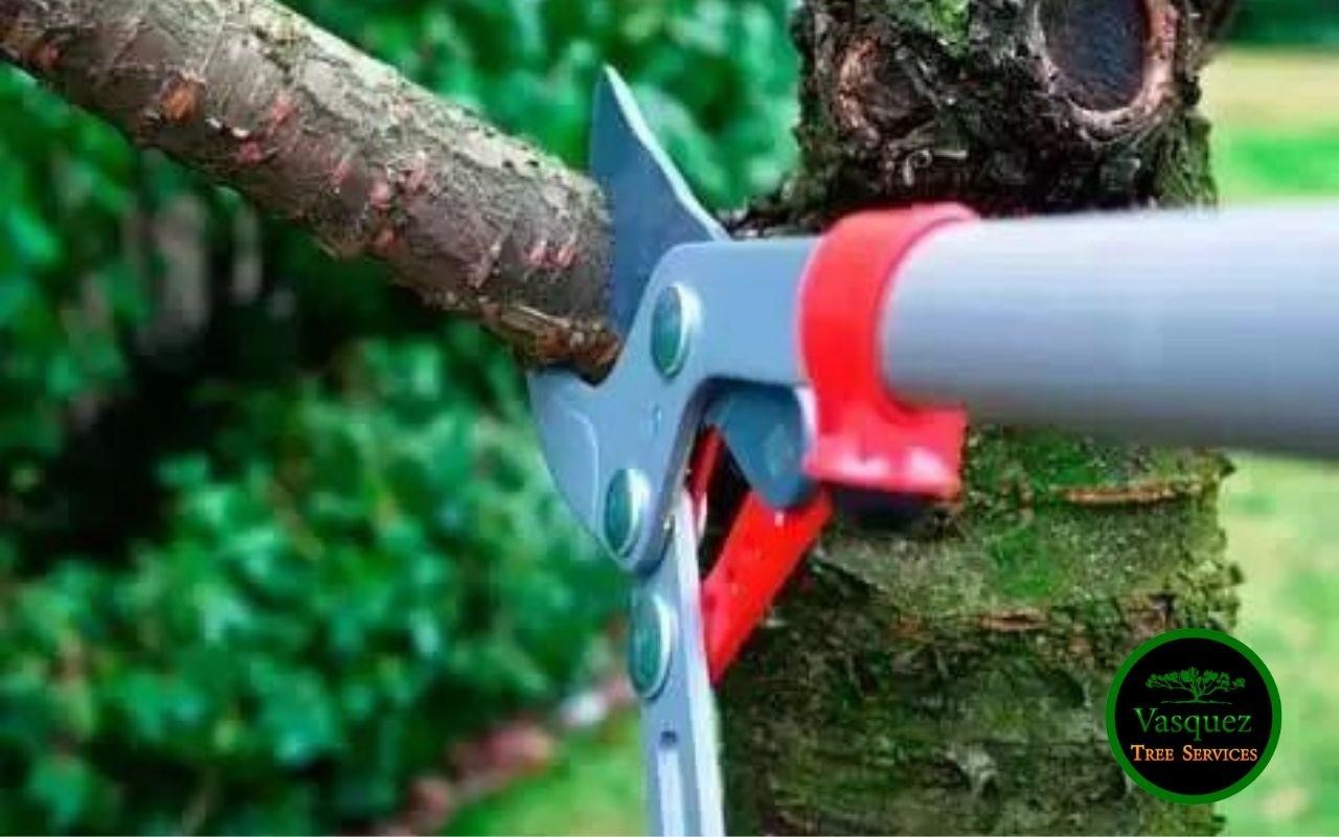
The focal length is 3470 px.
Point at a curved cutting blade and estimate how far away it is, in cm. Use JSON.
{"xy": [639, 196], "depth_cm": 61.2}
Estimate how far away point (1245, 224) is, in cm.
43.4
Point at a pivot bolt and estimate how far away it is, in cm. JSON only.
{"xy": [650, 645], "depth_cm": 59.0}
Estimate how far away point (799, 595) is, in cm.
63.1
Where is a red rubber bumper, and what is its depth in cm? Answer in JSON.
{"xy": [856, 369], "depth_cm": 48.5}
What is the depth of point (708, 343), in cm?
55.4
